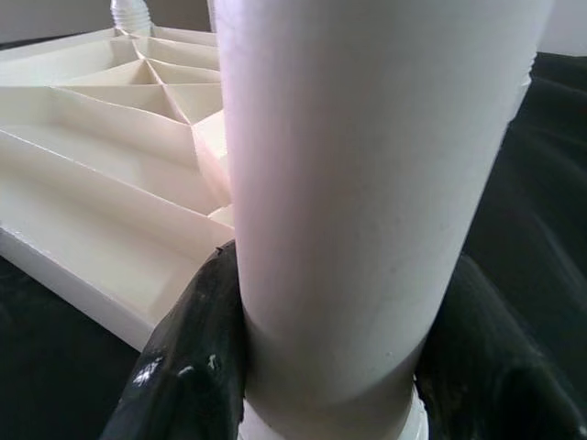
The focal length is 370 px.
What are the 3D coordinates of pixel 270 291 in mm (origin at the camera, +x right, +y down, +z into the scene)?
(-4, 12, 58)

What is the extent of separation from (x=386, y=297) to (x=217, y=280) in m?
0.031

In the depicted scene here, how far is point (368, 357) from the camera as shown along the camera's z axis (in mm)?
59

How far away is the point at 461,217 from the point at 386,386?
0.033 m

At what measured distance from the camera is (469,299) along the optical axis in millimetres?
62

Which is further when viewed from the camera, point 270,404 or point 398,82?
point 270,404

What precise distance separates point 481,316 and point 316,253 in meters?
0.030

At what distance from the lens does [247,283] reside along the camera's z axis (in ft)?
0.205

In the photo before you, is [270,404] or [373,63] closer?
[373,63]

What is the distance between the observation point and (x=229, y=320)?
6.2 centimetres

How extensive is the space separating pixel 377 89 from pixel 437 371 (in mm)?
47

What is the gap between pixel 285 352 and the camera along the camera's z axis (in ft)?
0.203

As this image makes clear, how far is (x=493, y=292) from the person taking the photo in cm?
6.3

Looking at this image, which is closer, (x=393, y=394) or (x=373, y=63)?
(x=373, y=63)

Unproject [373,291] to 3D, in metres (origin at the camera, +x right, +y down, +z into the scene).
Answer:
(0.011, 0.011, 0.053)

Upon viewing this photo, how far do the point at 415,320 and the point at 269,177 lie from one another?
0.106ft

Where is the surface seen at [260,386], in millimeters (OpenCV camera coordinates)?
(-7, 33, 71)

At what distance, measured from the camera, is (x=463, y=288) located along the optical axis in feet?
0.208

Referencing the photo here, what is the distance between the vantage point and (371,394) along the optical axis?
0.064 m

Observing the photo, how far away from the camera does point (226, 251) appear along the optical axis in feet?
0.251
